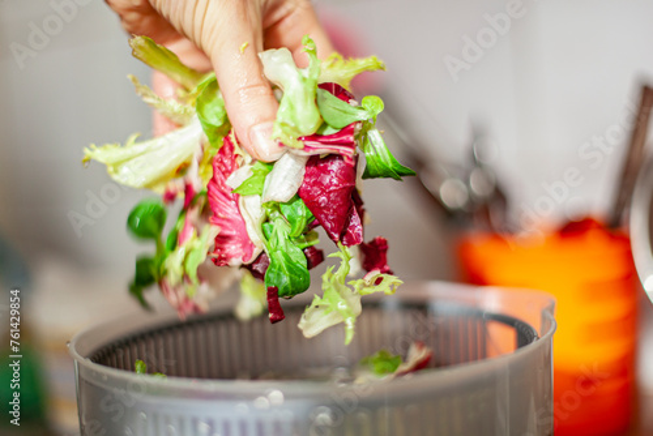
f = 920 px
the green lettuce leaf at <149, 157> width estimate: 22mm
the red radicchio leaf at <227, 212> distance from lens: 368mm
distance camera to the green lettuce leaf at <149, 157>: 391mm
